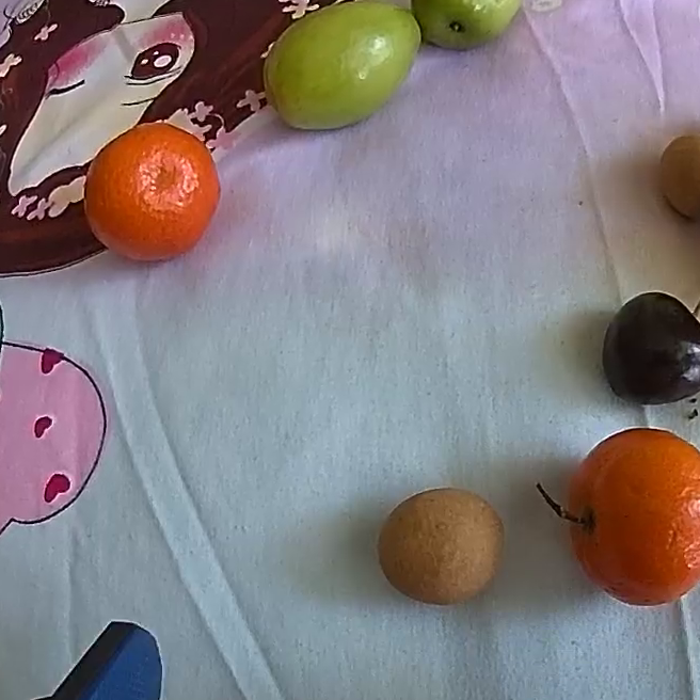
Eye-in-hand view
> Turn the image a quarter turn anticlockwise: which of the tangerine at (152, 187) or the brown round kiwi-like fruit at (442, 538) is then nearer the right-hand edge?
the brown round kiwi-like fruit
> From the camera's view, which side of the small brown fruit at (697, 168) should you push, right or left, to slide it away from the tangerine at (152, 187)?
left
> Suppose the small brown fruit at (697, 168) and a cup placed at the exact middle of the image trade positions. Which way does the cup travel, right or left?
right
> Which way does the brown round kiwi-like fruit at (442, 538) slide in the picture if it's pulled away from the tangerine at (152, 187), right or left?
right
